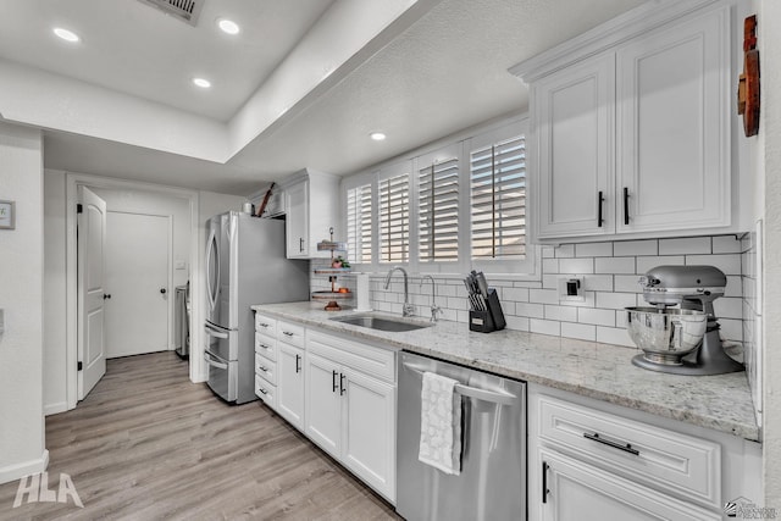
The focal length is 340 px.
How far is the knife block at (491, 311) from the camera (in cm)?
193.1
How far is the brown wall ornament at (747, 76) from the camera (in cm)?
75.0
